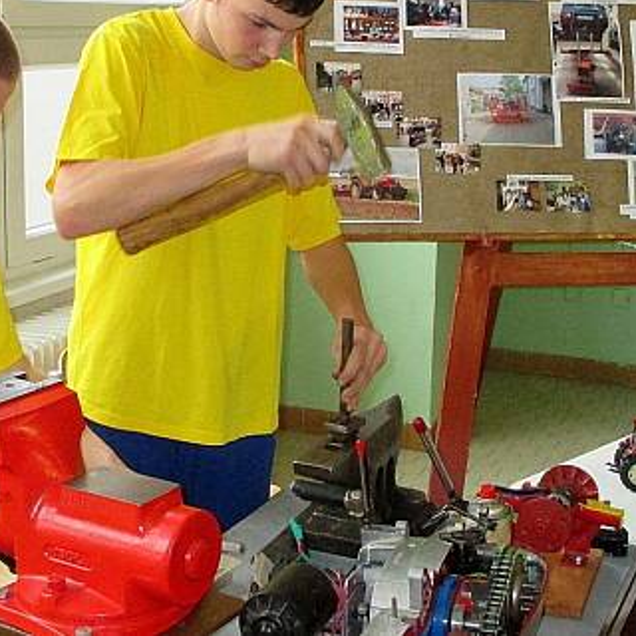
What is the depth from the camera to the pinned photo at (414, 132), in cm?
260.4
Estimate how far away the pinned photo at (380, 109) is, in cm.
260.7
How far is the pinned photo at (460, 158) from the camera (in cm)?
259.8
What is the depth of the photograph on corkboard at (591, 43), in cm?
264.3
